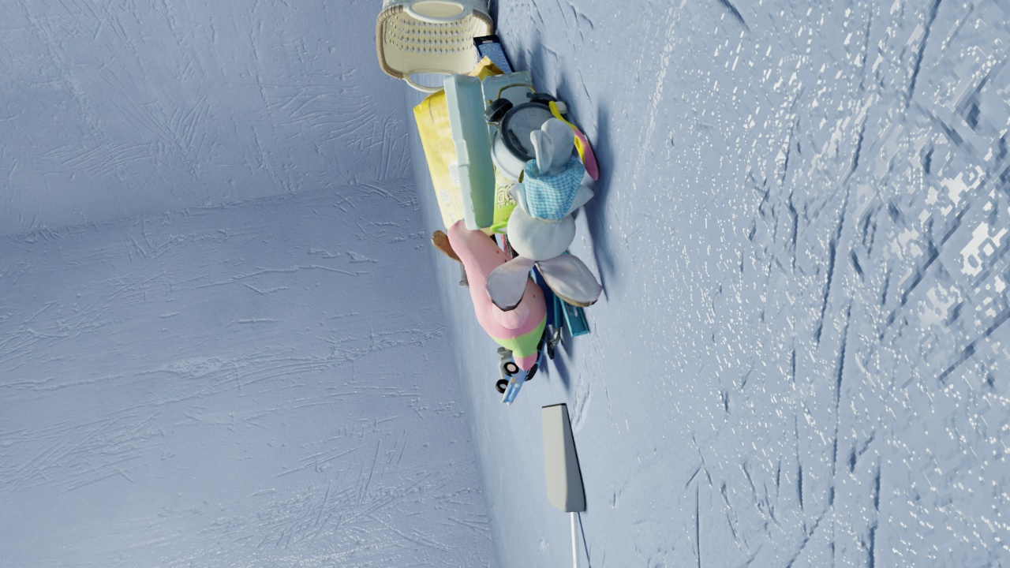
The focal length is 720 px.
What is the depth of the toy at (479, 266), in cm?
100.2
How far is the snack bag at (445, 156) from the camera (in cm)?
103.6
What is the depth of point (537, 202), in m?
0.727
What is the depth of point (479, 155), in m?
0.901
